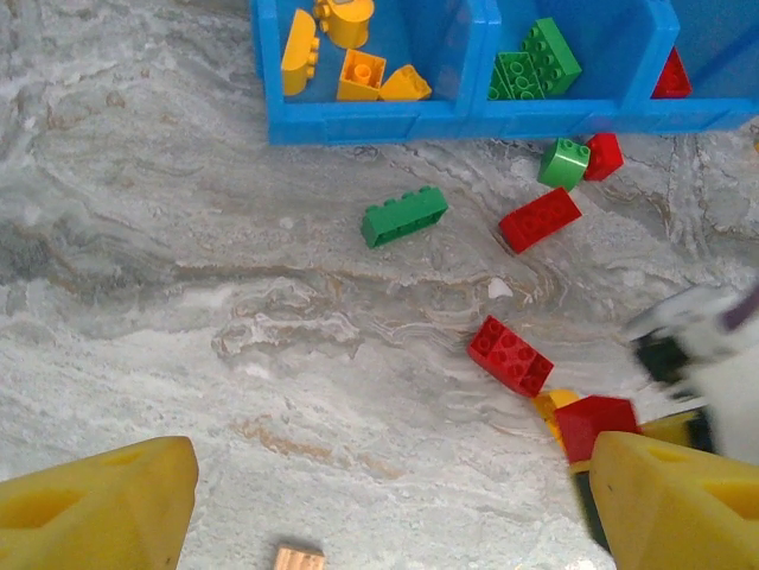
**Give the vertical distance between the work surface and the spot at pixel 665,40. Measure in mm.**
~105 millimeters

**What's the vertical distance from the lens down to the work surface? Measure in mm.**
~343 millimeters

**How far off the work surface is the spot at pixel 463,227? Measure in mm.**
~0 millimeters

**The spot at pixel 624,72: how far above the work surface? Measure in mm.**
~71 millimeters

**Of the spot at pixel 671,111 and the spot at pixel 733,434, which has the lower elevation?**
the spot at pixel 671,111

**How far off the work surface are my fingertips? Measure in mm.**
~247 millimeters

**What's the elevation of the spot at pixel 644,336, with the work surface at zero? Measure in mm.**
~170 millimeters

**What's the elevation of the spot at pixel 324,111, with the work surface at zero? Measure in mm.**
~57 millimeters

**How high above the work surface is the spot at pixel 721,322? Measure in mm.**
~183 millimeters

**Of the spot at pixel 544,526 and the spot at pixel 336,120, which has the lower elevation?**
the spot at pixel 544,526

